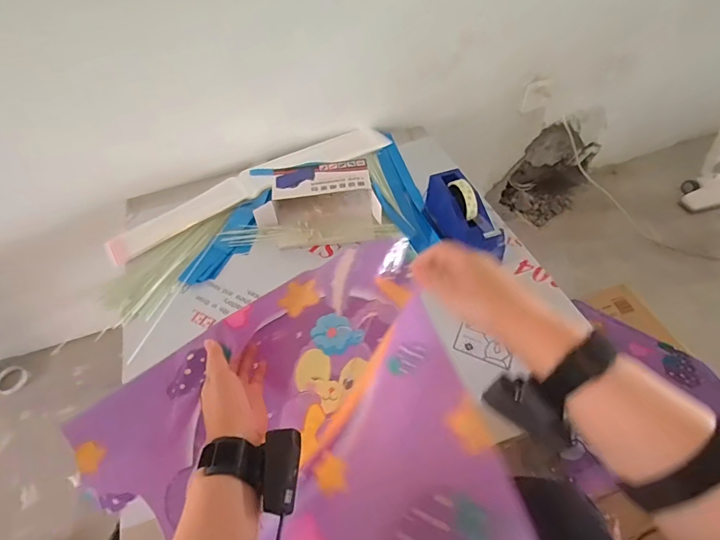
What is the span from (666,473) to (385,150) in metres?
0.878

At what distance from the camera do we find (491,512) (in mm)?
387

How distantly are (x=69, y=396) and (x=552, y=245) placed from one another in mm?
1530

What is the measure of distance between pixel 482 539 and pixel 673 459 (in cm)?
16.9

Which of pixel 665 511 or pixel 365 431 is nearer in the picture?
pixel 665 511

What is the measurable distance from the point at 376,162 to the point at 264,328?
0.611 meters

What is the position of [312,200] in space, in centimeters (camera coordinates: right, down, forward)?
(-11.1, -15.9, 96.1)

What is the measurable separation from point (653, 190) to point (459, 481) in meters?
1.516

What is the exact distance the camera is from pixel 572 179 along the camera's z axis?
155.4 centimetres

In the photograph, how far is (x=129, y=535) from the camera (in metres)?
0.550

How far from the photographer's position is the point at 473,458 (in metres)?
0.395

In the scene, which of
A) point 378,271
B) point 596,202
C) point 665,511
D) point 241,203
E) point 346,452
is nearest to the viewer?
point 665,511

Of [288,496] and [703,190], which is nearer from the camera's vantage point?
[288,496]

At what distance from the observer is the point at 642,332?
3.520 ft

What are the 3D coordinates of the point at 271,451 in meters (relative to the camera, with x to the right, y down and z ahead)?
(-0.086, 0.173, 0.398)

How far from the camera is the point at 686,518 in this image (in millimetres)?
307

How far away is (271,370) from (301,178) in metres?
0.479

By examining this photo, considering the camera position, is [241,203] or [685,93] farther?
[685,93]

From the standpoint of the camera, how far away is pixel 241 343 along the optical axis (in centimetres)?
51.6

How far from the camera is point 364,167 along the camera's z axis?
3.020ft

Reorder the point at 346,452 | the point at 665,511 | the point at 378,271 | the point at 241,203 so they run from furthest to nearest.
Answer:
the point at 241,203, the point at 378,271, the point at 346,452, the point at 665,511

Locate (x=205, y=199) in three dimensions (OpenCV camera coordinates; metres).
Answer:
(-0.356, -0.162, 0.944)

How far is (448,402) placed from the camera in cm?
41.1
